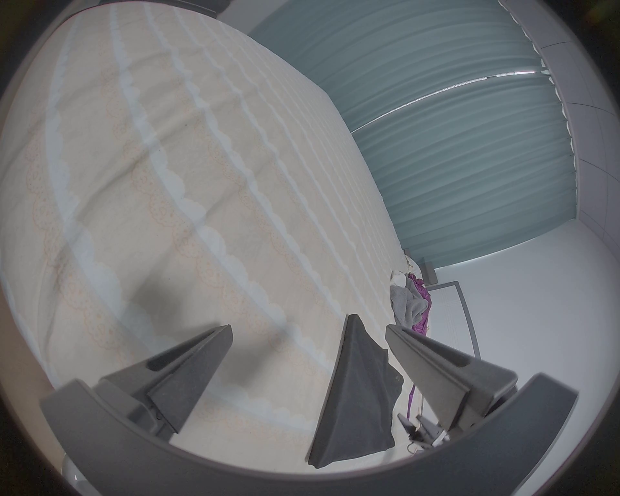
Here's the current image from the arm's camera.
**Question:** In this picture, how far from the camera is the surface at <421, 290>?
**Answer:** The camera is 24.4 in from the surface at <421, 290>.

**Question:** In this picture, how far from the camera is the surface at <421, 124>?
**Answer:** The camera is 40.5 in from the surface at <421, 124>.

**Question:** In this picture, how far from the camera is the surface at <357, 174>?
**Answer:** The camera is 25.2 in from the surface at <357, 174>.

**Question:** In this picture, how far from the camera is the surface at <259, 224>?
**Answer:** The camera is 6.4 in from the surface at <259, 224>.

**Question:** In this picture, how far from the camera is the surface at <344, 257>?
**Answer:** The camera is 11.9 in from the surface at <344, 257>.

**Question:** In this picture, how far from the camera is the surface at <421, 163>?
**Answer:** The camera is 47.6 in from the surface at <421, 163>.

